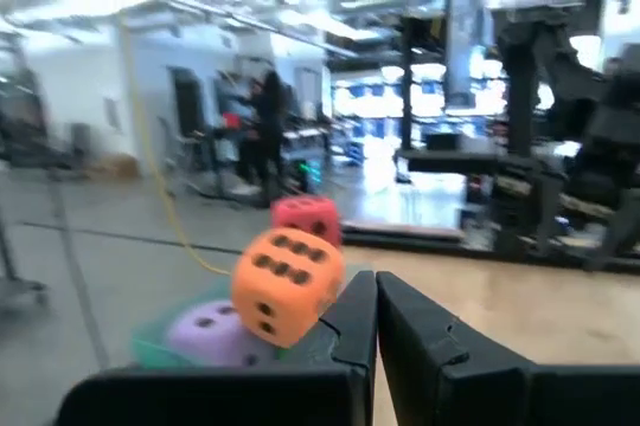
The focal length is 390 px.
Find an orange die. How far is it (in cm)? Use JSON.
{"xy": [287, 279], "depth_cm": 31.1}
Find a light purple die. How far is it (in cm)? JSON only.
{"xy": [209, 337], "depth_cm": 35.3}
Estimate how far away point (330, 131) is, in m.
4.983
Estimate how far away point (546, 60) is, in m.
0.518
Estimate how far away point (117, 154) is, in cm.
560.2
